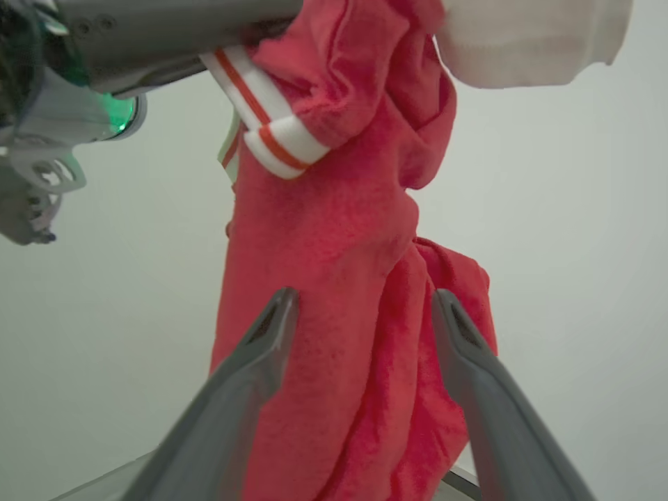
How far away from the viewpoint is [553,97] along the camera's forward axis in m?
0.522

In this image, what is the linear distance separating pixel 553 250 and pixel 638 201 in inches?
5.44

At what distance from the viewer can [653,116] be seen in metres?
0.430

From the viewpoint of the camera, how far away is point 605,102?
1.549 feet

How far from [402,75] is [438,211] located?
624mm

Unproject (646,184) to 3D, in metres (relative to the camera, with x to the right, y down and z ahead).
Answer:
(0.448, -0.097, 0.445)

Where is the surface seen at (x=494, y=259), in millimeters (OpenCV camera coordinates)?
(306, 16, 626)

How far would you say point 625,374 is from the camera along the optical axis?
18.96 inches

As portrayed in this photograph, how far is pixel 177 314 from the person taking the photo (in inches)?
27.78

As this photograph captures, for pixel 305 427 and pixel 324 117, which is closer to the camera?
pixel 324 117

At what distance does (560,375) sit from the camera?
556 mm

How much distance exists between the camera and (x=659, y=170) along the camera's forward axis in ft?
1.415

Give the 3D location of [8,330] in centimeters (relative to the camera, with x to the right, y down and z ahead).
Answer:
(-52.3, 13.0, 57.1)

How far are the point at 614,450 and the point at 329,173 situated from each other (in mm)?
717

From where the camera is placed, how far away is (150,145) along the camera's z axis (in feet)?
2.172

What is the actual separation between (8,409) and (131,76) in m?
0.730

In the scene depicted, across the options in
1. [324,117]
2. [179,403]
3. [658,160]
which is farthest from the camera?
[179,403]

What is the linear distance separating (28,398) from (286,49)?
754 millimetres

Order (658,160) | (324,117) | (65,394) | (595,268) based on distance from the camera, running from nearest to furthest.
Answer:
(324,117) < (658,160) < (595,268) < (65,394)

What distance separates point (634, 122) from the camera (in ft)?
1.469

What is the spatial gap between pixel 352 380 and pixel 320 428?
0.021m

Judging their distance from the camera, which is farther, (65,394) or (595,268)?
(65,394)

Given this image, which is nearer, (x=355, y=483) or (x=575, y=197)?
(x=355, y=483)
